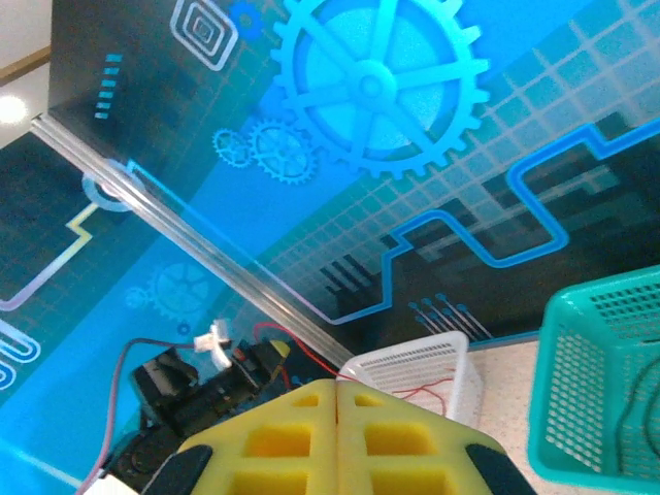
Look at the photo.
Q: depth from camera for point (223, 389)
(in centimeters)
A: 57.0 cm
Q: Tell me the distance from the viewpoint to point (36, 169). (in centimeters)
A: 82.6 cm
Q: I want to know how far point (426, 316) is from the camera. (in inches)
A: 32.3 in
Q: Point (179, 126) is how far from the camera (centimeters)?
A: 71.8 cm
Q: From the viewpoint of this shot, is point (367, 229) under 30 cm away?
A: no
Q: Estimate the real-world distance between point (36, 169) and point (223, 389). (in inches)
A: 25.1 in
